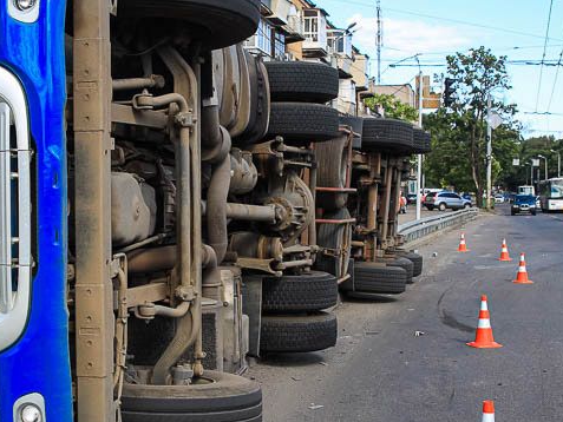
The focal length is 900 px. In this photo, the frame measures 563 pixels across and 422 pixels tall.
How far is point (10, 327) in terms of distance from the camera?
330 cm

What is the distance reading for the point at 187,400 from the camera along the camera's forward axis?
402 centimetres

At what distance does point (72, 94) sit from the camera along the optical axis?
11.9 feet

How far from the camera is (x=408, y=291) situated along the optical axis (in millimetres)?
14803

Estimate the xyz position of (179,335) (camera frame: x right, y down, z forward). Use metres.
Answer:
(-0.51, 0.63, 4.48)

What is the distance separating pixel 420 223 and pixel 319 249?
2021cm

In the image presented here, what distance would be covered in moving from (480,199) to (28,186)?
68.5 m

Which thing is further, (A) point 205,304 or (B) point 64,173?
(A) point 205,304

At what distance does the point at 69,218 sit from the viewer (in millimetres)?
3581

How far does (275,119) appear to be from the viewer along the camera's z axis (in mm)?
8138

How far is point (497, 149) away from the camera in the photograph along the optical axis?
7045cm

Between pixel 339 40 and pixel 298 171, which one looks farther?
pixel 339 40

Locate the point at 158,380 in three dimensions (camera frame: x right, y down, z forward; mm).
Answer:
(-620, 852, 4483)

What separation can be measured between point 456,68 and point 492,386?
199 ft

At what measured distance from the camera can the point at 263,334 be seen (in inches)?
307

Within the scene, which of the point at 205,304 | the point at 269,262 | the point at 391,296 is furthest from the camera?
the point at 391,296

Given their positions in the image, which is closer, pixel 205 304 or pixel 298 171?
pixel 205 304

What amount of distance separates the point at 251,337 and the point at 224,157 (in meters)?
2.48

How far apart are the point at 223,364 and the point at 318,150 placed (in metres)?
4.58

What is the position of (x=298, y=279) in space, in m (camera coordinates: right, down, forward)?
(0.13, 0.59, 7.77)

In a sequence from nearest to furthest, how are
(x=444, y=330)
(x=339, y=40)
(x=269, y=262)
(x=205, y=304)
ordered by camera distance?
(x=205, y=304), (x=269, y=262), (x=444, y=330), (x=339, y=40)

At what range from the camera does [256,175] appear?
7194 mm

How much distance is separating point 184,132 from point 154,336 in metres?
1.15
